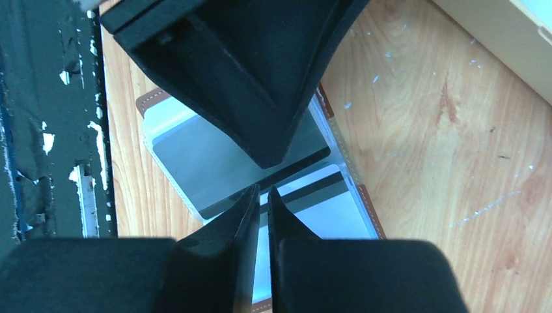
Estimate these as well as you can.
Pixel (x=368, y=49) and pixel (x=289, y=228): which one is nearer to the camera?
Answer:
Pixel (x=289, y=228).
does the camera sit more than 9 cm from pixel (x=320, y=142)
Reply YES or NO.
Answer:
YES
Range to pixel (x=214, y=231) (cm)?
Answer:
Depth: 8.5 cm.
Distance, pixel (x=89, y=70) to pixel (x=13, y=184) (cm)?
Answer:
Around 9.6 cm.
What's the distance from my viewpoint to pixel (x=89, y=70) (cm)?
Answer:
About 16.8 cm.
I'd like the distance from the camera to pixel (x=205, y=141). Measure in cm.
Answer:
That's 15.2 cm.
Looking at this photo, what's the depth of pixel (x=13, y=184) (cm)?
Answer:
It's roughly 18.5 cm from the lens.
